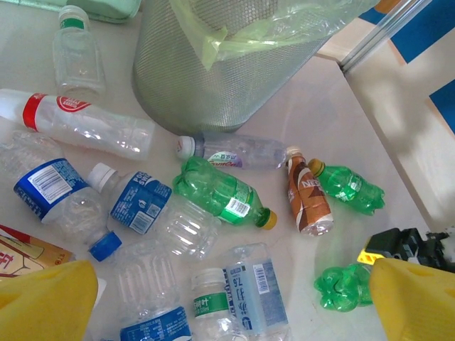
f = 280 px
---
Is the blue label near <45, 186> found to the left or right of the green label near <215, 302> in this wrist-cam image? left
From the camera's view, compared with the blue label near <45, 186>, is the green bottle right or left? right
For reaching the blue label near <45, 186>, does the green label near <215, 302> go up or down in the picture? up
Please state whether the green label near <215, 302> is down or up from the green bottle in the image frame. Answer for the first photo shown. down
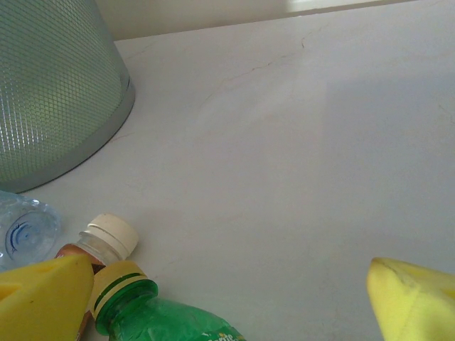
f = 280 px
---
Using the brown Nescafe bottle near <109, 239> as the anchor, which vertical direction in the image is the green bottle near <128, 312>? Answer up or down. down
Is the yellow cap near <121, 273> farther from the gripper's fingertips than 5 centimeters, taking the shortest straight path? yes
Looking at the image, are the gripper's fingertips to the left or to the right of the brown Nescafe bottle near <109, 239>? right
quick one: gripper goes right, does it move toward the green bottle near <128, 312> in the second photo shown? no
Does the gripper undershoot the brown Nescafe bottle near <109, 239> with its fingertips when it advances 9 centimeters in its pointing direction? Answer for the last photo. no
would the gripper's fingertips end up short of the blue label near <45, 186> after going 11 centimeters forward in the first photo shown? yes
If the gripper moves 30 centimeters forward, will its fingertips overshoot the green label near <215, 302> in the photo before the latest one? yes
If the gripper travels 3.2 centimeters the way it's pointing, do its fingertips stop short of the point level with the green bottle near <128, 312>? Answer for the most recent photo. no
